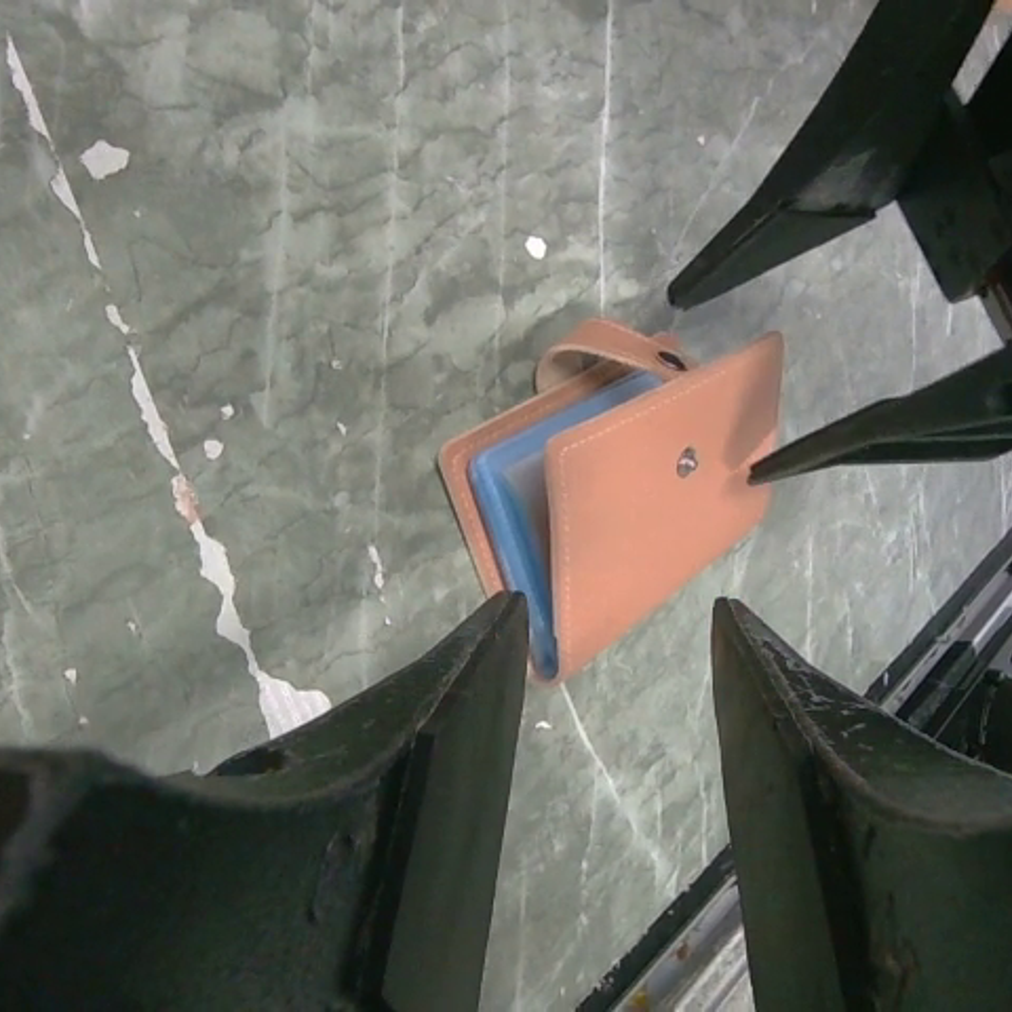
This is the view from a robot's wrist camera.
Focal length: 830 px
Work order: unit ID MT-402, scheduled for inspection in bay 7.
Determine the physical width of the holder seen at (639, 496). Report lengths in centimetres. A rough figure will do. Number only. 8
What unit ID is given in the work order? The unit ID is MT-402.
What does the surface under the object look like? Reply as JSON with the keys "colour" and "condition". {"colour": "grey-green", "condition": "scratched and chipped"}
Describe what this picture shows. A peach-coloured wallet-like case with a blue inner part sits partly open on a worn grey-green surface, with dark gripper fingers around it.
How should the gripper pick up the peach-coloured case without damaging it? Gently pinch both covers together.
